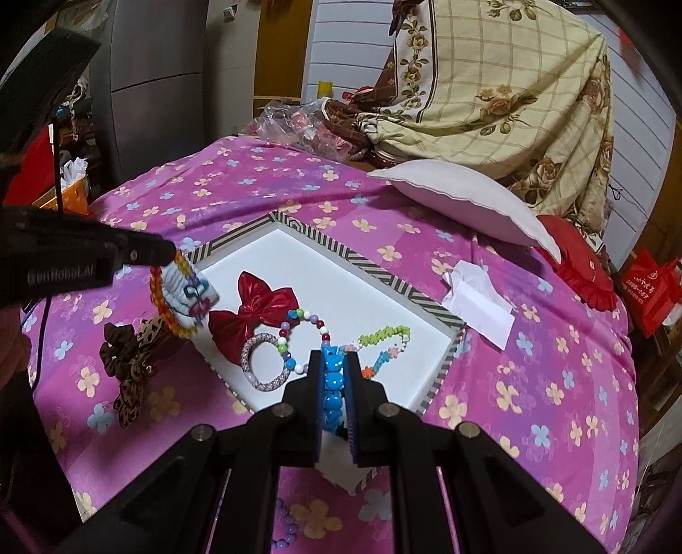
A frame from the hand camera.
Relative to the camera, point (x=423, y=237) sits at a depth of 0.47 m.
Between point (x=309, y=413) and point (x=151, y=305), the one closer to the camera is point (x=309, y=413).
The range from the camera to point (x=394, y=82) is 0.71 m.
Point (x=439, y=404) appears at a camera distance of 0.24 m.
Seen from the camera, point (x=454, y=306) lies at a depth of 0.33 m.
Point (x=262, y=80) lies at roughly 1.04 m from the camera.
